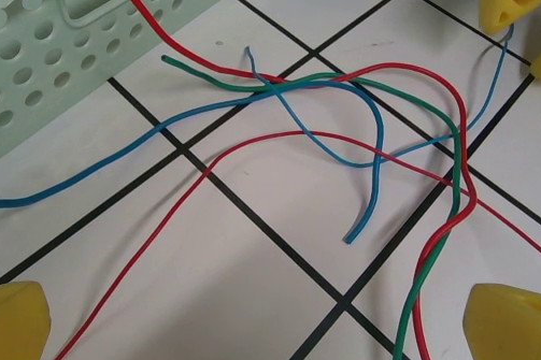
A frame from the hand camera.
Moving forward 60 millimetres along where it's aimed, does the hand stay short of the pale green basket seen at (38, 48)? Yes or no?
Yes.
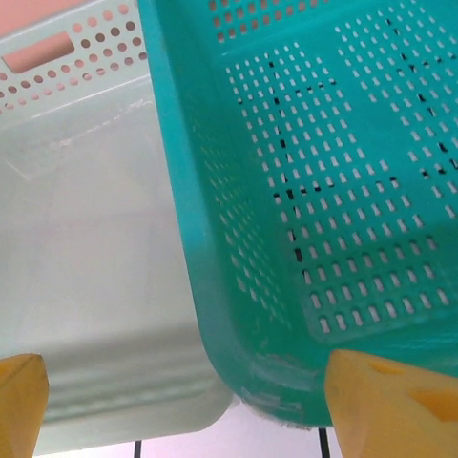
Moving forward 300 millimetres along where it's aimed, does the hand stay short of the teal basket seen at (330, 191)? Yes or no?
No.
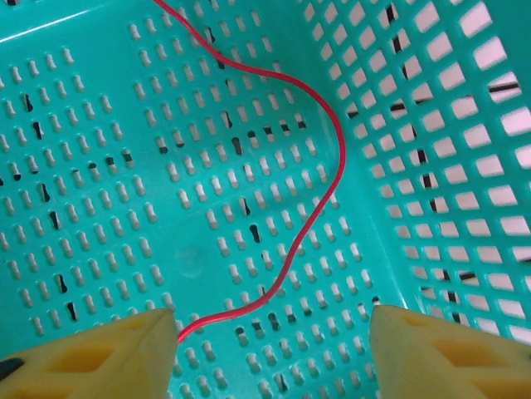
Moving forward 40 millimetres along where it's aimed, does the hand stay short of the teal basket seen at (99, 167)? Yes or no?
Yes.
